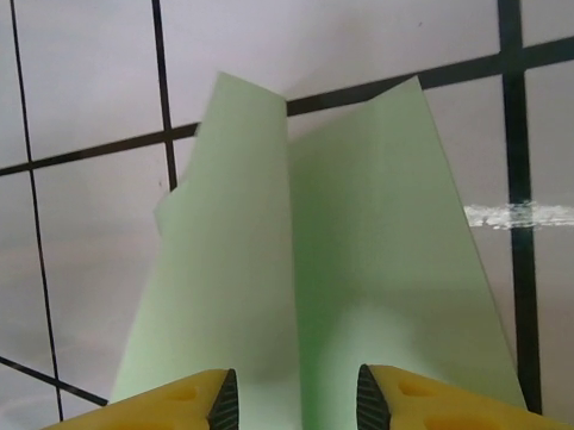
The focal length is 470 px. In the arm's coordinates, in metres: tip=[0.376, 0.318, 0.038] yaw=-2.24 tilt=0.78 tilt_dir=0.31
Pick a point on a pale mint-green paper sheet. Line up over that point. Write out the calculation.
Pale mint-green paper sheet: pixel (392, 291)
Where the gripper would land: (360, 357)
Offset right in the picture ≈ 0.008 m
Offset up in the picture ≈ 0.017 m
Picture right, in the arm's axes = (cos(yaw), sin(yaw)) = (cos(-2.24), sin(-2.24)) = (-0.620, -0.784)
Picture up, in the arm's axes = (-sin(yaw), cos(yaw)) = (0.784, -0.620)
Move = offset right × picture right + offset up × picture up = 0.008 × (-0.620, -0.784) + 0.017 × (0.784, -0.620) = (0.008, -0.017) m
Goal = tip + move = (0.376, 0.318) + (0.008, -0.017) = (0.384, 0.301) m
Distance to move = √(0.008² + (-0.017)²) = 0.019 m
Already lined up (within 0.02 m)? 0.019 < 0.02, so yes
